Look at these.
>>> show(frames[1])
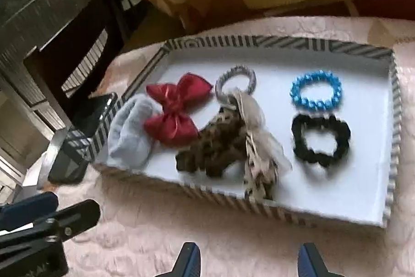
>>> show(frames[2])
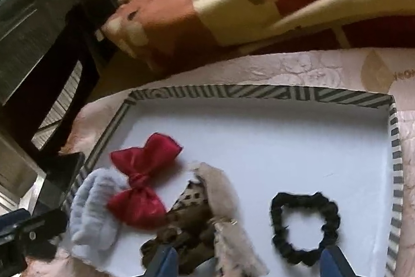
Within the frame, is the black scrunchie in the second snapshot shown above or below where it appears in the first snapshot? Below.
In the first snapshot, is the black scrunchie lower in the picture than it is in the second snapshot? No.
